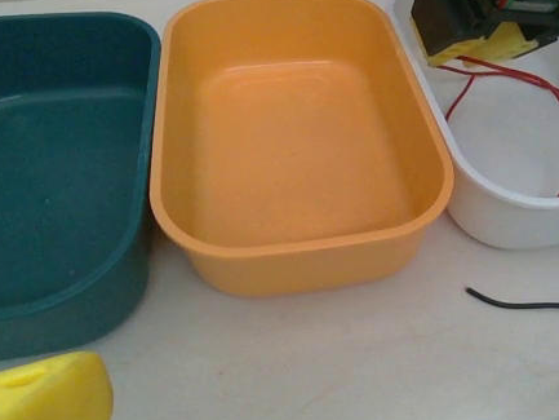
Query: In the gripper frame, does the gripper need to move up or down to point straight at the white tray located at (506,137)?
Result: For pointing at the white tray located at (506,137), the required vertical shift in the gripper's own frame is down.
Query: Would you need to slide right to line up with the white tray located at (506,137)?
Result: yes
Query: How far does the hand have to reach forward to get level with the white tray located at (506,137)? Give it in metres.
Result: Roughly 0.305 m ahead of the tips.
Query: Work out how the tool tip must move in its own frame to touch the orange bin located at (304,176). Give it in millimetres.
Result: The gripper should go 39 mm to the left, 75 mm down and 256 mm forward.
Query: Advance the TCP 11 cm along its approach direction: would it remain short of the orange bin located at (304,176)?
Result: yes
